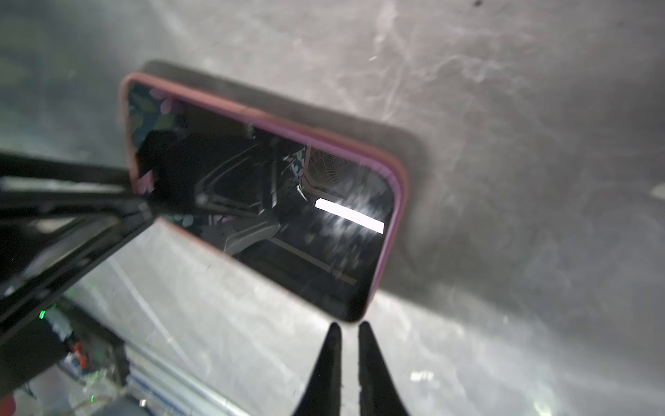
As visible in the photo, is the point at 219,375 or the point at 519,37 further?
the point at 219,375

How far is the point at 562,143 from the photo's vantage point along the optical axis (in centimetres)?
7.3

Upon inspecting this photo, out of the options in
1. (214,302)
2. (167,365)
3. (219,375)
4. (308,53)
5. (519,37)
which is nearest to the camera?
(519,37)

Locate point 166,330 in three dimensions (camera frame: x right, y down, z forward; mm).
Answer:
(-161, 108, 206)

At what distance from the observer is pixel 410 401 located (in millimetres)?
127

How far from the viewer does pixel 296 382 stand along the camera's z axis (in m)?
0.160

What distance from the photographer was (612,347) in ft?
0.277

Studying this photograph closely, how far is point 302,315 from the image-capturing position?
0.138 metres

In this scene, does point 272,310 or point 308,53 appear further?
point 272,310

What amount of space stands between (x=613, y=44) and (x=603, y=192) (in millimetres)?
40

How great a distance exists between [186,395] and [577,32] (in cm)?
35.3

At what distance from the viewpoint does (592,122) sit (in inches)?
2.72

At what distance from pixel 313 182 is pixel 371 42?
55mm

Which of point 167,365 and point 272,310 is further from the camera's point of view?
point 167,365

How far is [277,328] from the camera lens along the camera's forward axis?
150 mm

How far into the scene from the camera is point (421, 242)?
0.324 ft

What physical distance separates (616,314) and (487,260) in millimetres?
43

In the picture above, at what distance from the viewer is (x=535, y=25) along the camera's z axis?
67mm

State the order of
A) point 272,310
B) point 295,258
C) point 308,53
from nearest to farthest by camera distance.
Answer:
point 308,53
point 295,258
point 272,310

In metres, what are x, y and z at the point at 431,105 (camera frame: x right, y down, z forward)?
(0.030, -0.032, 0.083)

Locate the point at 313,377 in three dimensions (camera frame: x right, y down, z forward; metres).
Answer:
(-0.009, 0.045, 0.063)

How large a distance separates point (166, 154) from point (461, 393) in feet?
0.615

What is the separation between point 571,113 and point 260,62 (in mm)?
114
